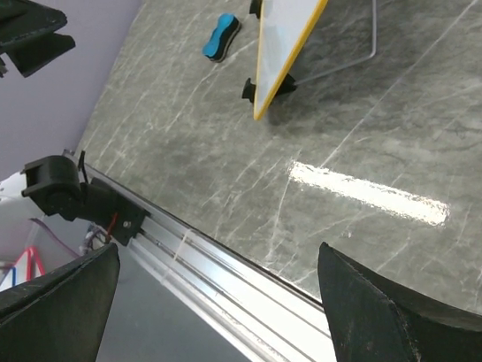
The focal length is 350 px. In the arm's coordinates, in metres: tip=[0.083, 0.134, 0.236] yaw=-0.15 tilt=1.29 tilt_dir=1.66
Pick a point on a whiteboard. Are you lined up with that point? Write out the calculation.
Whiteboard: at (287, 21)
Going straight down, the gripper lands at: (385, 292)
Offset right in the picture ≈ -0.028 m
Offset up in the picture ≈ 0.261 m
Picture right, in the arm's axes = (cos(yaw), sin(yaw)) = (cos(-0.15), sin(-0.15)) = (0.989, -0.149)
Picture up, in the arm's axes = (-sin(yaw), cos(yaw)) = (0.149, 0.989)
Move = offset right · picture right + offset up · picture up = -0.028 · (0.989, -0.149) + 0.261 · (0.149, 0.989) = (0.011, 0.262) m
Target = tip + move = (0.083, 0.134) + (0.011, 0.262) = (0.094, 0.396) m
Length of the move = √(0.011² + 0.262²) = 0.262 m
Lined up (within 0.02 m)? 0.262 ≥ 0.02, so no
